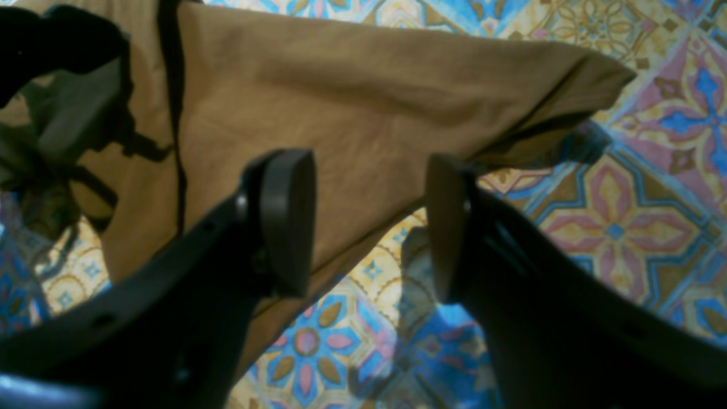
Along the depth axis, the spot at pixel x=715, y=160 lies beyond the spot at pixel x=528, y=377 by 13.3 cm.
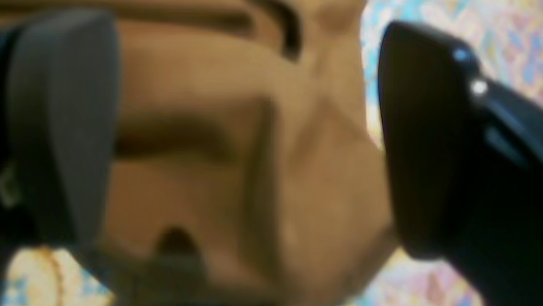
Along the depth axis, the spot at pixel x=379, y=276 lies beyond the spot at pixel x=187, y=126 by 7.1 cm.
